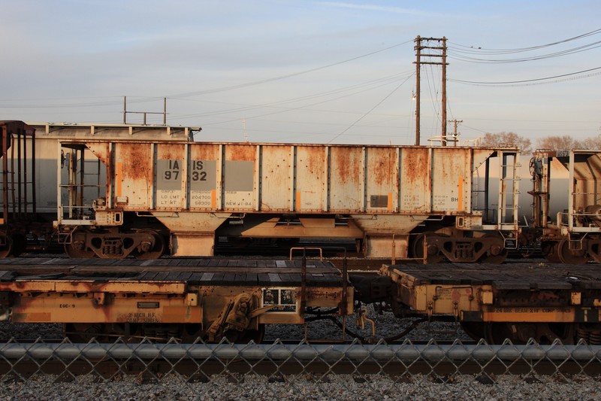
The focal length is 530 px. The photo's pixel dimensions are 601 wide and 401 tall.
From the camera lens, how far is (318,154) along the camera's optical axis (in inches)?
590

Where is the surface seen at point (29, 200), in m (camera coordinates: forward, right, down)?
(17.69, -9.07, 0.00)

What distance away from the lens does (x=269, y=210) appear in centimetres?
1491

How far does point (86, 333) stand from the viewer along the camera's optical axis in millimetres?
6645

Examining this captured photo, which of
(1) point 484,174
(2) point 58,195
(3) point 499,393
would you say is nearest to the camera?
(3) point 499,393

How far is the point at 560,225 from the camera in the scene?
15.5 m

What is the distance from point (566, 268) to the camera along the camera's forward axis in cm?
823

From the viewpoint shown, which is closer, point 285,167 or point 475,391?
point 475,391

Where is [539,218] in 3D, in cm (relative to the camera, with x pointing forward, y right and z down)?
(1661, 752, 57)

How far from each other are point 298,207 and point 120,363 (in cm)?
925

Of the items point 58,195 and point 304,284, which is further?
point 58,195

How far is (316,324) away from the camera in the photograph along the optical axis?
8.71 metres

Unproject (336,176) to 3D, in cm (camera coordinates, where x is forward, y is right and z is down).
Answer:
(1505, 102, -68)

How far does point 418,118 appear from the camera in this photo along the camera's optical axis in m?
33.7

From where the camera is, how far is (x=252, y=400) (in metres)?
5.24

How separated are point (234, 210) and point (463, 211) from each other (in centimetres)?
657

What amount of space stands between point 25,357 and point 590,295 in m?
6.47

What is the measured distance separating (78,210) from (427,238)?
999 cm

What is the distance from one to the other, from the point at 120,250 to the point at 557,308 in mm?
11544

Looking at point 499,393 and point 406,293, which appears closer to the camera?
point 499,393

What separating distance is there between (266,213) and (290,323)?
8543mm

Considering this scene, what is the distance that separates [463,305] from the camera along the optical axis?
22.3ft

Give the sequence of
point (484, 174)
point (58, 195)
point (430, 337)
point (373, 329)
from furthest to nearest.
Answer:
1. point (484, 174)
2. point (58, 195)
3. point (430, 337)
4. point (373, 329)
